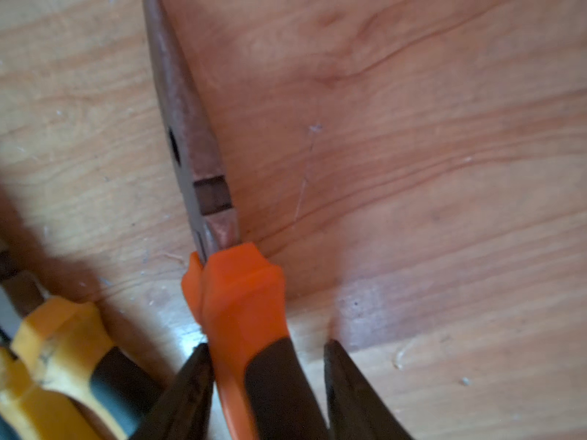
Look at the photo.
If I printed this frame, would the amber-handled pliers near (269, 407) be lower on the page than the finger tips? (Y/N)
Y

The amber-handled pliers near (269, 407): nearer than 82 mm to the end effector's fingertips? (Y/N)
Y

